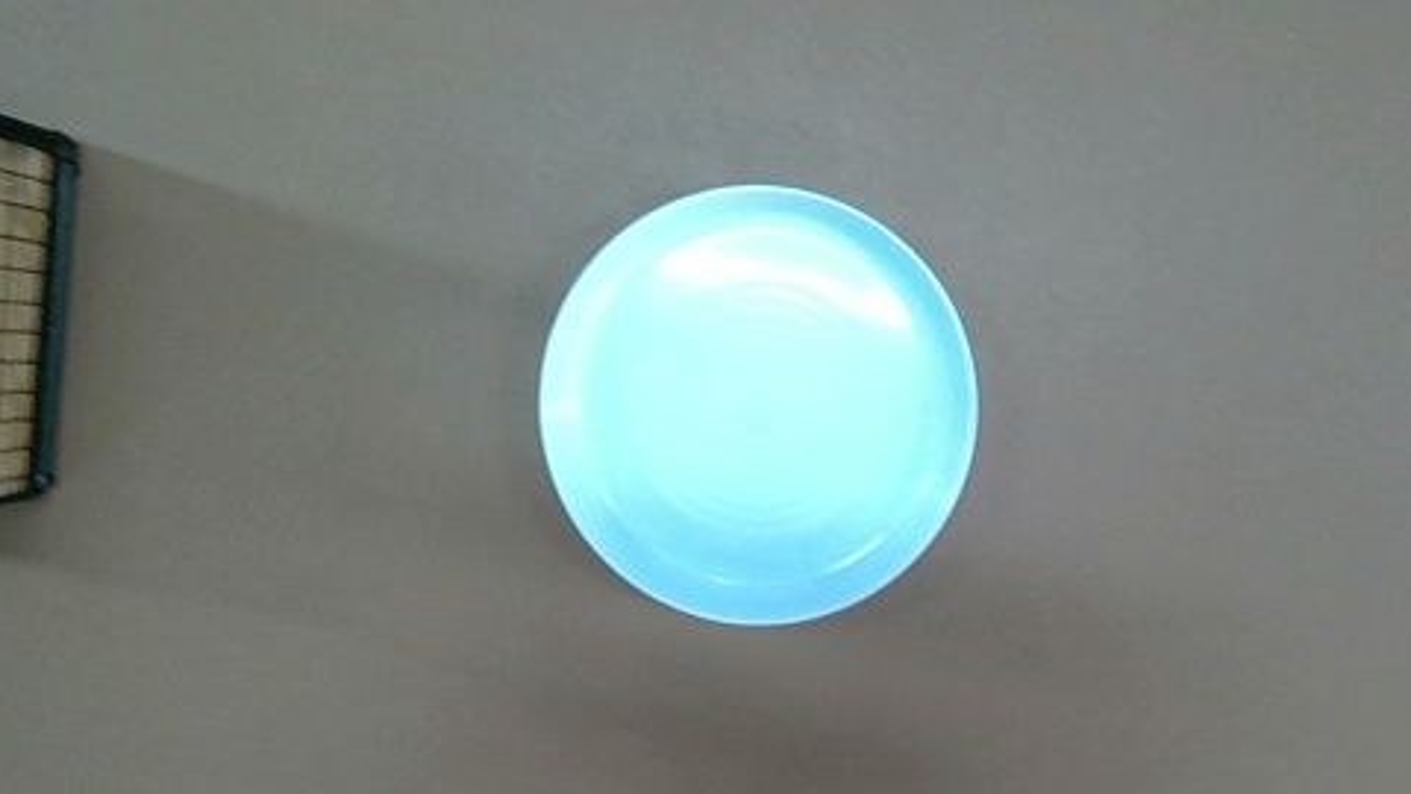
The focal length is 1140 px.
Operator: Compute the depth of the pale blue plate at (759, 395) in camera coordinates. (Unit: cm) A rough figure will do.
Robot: 50 centimetres
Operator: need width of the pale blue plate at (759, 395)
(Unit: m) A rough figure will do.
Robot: 0.18 metres
